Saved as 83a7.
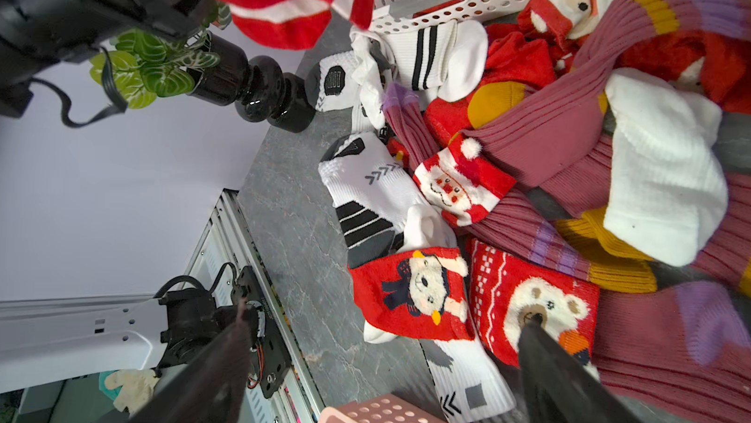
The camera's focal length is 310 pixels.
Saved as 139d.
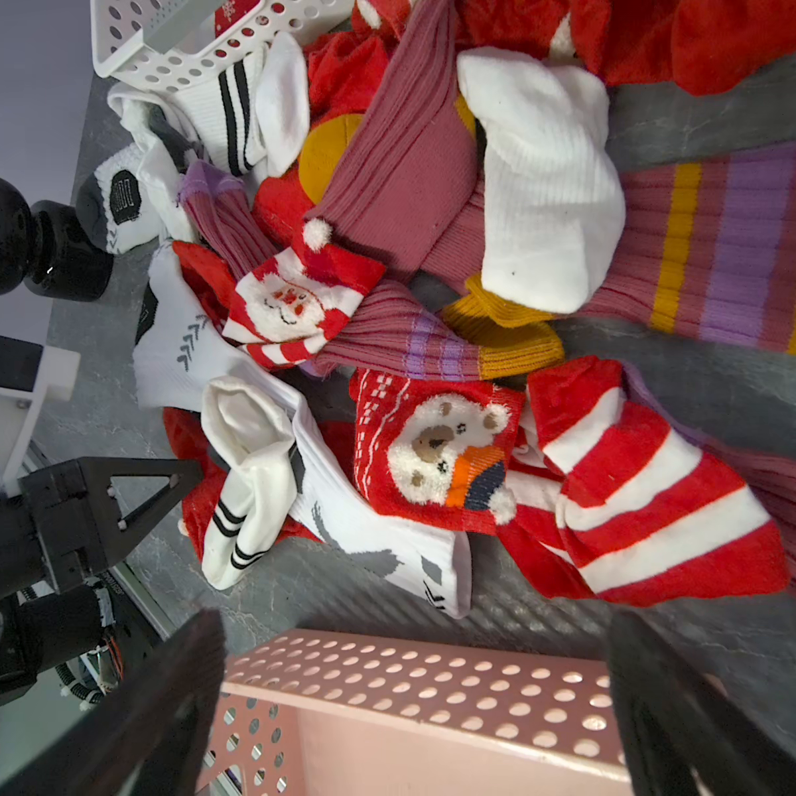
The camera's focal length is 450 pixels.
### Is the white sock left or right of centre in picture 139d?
right

